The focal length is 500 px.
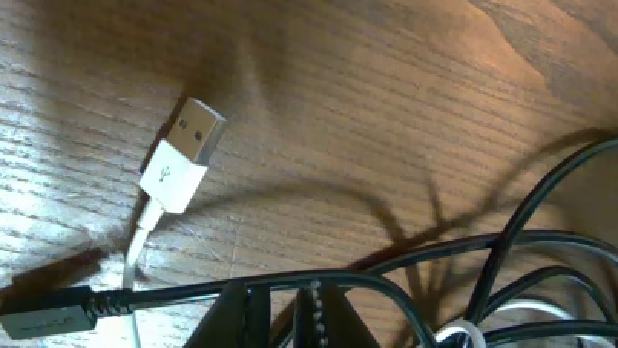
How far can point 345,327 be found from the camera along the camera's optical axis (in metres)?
0.075

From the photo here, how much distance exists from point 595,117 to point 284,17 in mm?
117

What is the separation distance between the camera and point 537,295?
19.4 cm

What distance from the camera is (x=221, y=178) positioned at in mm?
133

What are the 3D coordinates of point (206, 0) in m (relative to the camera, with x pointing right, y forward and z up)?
(-0.024, 0.114, 0.041)

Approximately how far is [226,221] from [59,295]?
46 mm

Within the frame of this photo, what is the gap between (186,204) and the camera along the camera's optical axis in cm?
12.8

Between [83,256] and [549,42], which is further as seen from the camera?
[549,42]

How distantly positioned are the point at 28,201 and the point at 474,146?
128 mm

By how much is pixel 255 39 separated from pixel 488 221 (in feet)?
0.337

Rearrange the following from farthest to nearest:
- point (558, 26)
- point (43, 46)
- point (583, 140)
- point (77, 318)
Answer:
point (583, 140)
point (558, 26)
point (77, 318)
point (43, 46)

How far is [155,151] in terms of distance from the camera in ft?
0.405

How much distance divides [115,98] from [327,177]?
0.062 metres

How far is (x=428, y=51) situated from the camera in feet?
0.462

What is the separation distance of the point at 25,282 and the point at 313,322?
8.5 cm

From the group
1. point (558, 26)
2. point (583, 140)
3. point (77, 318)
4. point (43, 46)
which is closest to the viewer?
point (43, 46)

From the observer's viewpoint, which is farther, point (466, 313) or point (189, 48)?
point (466, 313)

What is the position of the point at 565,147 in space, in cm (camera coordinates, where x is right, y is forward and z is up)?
(8.7, 17.3, 0.9)

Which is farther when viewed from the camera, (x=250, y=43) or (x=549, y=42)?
(x=549, y=42)

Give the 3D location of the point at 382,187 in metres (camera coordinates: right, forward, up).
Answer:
(0.022, 0.152, -0.004)

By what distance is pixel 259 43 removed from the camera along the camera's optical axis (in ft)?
0.403

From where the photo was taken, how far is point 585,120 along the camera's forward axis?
17.2 cm

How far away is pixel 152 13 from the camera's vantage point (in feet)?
0.364
